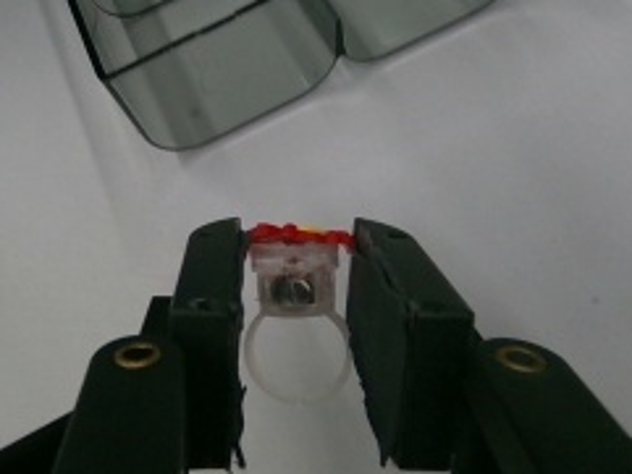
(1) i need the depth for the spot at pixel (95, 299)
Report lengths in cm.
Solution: 15.3 centimetres
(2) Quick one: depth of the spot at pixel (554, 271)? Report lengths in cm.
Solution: 14.5 centimetres
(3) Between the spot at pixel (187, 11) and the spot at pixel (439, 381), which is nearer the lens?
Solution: The spot at pixel (439, 381)
